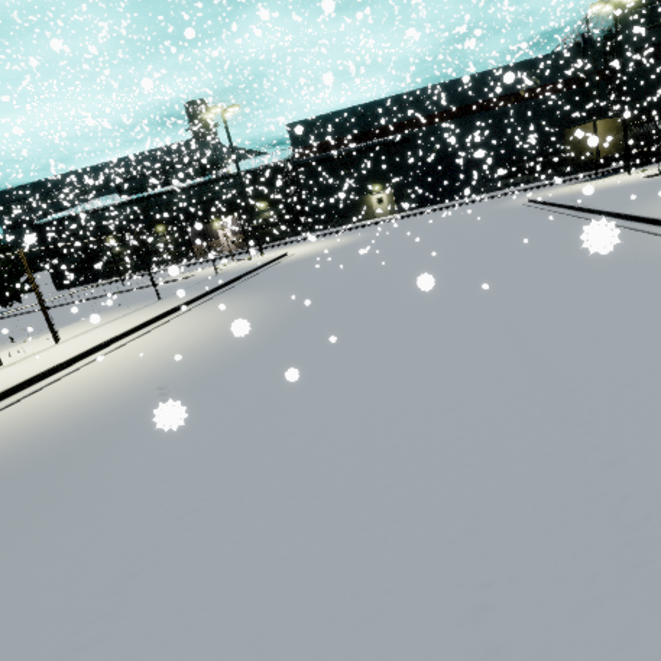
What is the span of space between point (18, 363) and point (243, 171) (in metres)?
38.3

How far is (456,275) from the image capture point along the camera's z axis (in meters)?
11.9

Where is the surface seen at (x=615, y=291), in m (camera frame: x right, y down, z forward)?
(4.89, -0.68, 7.45)

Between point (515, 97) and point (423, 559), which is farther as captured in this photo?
point (515, 97)

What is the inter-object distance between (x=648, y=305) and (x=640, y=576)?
5.18 m

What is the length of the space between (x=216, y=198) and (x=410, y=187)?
66.8 ft

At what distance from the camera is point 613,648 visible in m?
2.30

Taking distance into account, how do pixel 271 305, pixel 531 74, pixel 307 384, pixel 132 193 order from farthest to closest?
1. pixel 132 193
2. pixel 531 74
3. pixel 271 305
4. pixel 307 384

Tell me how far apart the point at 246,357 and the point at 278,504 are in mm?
5222

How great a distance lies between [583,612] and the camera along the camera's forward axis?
2.53 meters

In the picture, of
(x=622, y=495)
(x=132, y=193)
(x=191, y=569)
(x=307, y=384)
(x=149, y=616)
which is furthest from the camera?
(x=132, y=193)

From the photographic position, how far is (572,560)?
2.87 meters

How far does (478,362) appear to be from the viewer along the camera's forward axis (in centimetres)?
615

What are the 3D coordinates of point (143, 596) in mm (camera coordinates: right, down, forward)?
(-1361, 1968, 3697)

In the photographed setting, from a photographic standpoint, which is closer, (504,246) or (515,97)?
(504,246)

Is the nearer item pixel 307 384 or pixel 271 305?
pixel 307 384

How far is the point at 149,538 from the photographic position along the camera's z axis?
440 centimetres

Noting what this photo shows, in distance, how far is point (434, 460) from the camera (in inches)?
169

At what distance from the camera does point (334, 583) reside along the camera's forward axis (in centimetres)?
326

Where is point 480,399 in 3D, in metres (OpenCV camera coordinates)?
(1.73, 0.78, 5.15)

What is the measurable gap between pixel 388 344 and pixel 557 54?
44567mm

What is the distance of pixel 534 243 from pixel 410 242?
863 cm

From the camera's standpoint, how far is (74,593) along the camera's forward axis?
3977 mm
